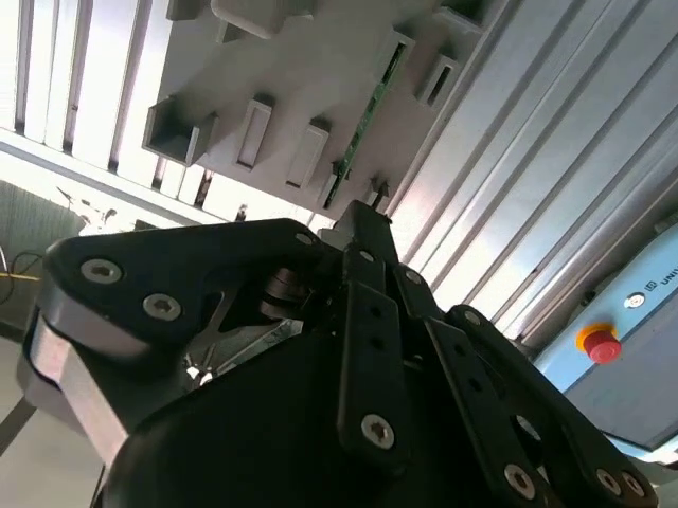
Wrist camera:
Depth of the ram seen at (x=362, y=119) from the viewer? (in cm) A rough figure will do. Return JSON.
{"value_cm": 33}
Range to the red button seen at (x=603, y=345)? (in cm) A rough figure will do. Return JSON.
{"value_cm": 37}
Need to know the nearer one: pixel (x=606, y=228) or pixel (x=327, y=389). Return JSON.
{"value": "pixel (x=327, y=389)"}
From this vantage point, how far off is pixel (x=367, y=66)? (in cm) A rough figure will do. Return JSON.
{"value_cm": 31}
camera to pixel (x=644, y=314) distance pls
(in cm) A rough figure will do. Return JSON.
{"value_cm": 38}
